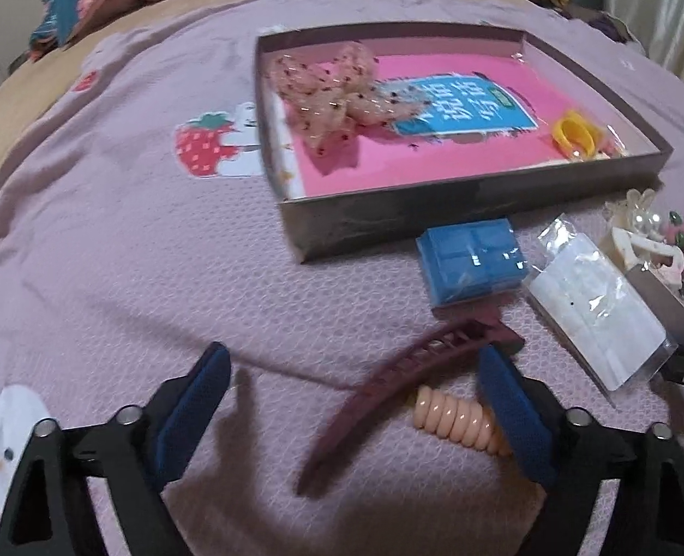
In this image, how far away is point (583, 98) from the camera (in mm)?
231

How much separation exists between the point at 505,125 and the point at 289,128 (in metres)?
0.158

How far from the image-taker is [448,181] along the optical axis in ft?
0.422

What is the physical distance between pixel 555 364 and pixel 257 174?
0.189 metres

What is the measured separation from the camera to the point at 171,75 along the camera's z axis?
257 millimetres

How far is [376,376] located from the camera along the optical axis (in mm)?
120

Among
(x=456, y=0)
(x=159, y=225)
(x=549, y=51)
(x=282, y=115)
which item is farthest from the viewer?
(x=456, y=0)

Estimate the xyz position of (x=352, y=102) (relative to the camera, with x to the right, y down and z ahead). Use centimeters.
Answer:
(0.6, -10.9, 18.9)

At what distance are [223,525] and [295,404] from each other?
0.195ft

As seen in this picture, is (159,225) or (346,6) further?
(346,6)

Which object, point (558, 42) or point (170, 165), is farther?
point (558, 42)

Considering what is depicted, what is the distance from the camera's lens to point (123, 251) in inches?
6.32

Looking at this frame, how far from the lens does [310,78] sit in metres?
0.192

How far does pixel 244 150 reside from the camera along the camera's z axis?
0.200 metres

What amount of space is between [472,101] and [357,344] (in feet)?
0.688

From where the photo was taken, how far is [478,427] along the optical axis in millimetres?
108

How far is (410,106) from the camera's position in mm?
186

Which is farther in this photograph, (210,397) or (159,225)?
(159,225)

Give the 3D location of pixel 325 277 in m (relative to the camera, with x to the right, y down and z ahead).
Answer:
(-0.007, 0.000, 0.149)

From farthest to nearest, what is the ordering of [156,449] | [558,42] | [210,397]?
[558,42] > [210,397] > [156,449]

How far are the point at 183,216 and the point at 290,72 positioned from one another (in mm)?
114

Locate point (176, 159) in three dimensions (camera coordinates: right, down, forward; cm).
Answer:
(-11.2, -7.8, 19.6)

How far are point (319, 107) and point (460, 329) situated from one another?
0.145 m
